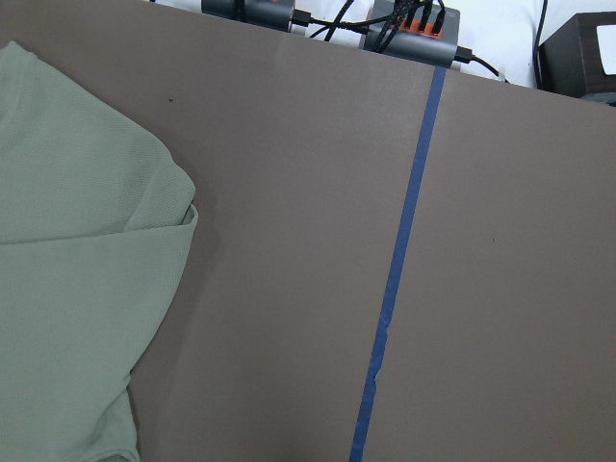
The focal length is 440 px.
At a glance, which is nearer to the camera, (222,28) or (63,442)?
(63,442)

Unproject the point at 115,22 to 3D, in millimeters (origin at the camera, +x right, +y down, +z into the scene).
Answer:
(-164, -176, 378)

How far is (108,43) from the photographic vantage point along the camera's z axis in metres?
0.38

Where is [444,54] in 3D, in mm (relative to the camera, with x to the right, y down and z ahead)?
(139, -180, 458)

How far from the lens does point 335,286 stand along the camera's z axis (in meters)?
0.37

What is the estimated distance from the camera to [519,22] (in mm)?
496

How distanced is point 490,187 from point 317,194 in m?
0.15

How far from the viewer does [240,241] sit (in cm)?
36.7

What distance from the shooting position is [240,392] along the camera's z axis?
35.7 centimetres

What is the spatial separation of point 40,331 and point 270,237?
197mm

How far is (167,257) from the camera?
0.36 m

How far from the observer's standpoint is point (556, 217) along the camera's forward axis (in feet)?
1.24

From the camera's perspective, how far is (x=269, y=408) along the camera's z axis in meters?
0.36

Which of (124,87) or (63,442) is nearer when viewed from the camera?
(63,442)

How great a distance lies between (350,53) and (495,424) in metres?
0.33

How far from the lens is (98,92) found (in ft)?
1.23

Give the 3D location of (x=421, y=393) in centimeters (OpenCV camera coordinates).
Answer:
(9.1, 13.3, 36.1)

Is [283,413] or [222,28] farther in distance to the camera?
[222,28]

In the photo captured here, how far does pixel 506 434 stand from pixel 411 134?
25.9cm

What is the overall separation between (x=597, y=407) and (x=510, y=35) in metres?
0.39

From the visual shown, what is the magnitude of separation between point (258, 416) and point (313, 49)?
308 millimetres
